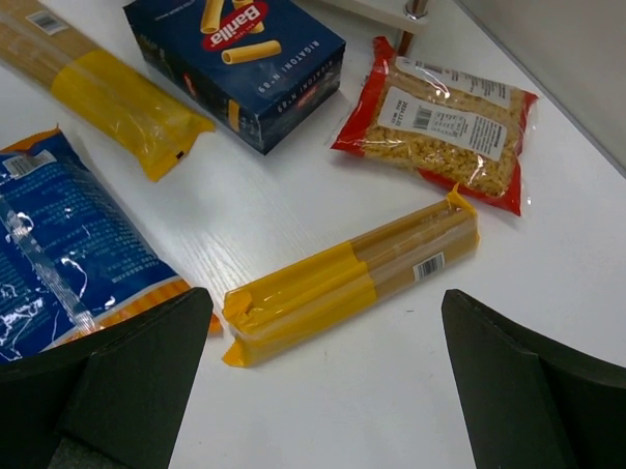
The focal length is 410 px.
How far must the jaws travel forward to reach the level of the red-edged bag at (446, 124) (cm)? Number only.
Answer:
31.0
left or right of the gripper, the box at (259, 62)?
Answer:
left
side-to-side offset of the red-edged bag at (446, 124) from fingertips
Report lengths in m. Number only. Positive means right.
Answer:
0.120
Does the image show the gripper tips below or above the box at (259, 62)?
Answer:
below
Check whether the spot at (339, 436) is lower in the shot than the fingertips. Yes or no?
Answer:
yes
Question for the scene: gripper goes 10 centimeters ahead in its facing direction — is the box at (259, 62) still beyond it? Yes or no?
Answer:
yes
